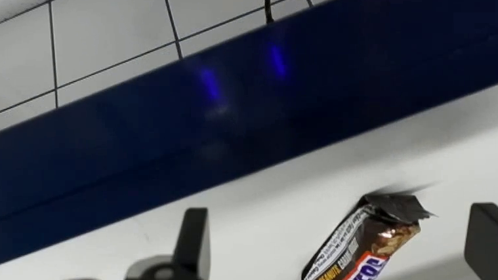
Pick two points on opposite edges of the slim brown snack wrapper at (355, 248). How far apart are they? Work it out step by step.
True size ≈ 3.4 cm
Edge pixels: (334, 229), (380, 271)
Size in pixels = √((380 - 334)² + (271 - 229)²) = 62 px
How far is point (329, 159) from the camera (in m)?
0.20
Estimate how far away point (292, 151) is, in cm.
19.6
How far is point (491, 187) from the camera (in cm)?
28.2
